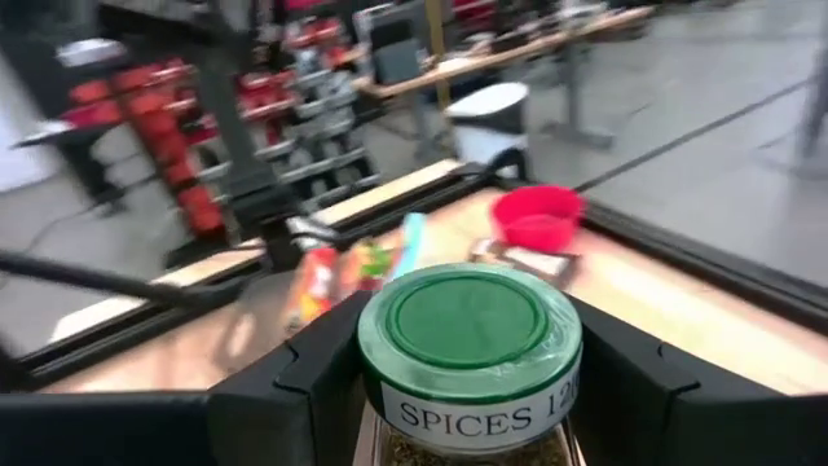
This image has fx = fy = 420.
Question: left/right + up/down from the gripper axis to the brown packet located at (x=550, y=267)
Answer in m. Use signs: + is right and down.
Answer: [+0.143, +0.147]

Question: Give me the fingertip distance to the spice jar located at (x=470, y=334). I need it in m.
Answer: 0.030

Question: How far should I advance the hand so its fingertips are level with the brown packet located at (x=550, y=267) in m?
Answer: 0.343

